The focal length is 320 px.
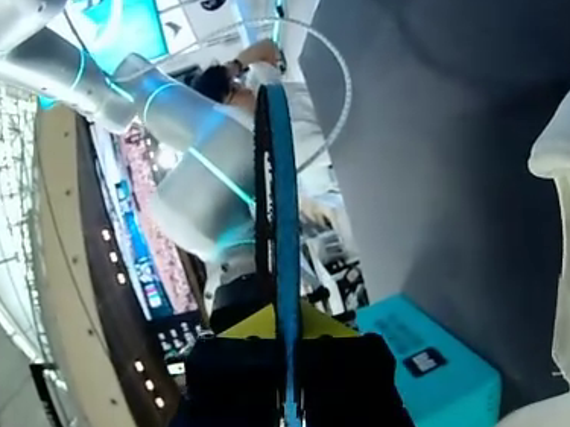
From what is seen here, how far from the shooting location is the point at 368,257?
2.751ft

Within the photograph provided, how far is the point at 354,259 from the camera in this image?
2.437m

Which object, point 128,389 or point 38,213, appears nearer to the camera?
point 38,213

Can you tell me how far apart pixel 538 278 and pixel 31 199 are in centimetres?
656.1

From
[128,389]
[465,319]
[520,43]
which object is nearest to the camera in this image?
[520,43]

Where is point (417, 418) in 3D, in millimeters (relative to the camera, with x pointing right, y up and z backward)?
(159, -259, -316)

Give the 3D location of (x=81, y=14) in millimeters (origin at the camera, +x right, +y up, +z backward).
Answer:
(-874, 806, -957)

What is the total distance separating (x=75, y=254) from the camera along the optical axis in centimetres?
493.1

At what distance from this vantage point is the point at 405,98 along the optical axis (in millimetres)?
387

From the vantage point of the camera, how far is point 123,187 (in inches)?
228.37

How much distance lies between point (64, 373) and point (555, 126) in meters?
6.998

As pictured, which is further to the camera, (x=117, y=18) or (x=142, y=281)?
(x=142, y=281)

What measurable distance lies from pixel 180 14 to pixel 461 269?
13.198ft

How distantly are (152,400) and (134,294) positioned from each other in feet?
7.873

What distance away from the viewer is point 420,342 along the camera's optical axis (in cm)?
46.6

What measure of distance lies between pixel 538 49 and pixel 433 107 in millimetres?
175

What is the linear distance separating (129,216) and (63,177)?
5.165ft

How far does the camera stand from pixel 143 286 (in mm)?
6106

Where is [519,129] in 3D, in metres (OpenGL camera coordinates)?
(0.197, 0.065, -0.212)

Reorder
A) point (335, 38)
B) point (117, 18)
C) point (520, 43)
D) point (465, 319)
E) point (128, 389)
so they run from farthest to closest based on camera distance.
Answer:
1. point (128, 389)
2. point (117, 18)
3. point (335, 38)
4. point (465, 319)
5. point (520, 43)

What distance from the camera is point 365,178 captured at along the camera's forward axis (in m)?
0.670

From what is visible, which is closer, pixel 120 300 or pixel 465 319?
pixel 465 319

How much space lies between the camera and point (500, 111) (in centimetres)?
22.6
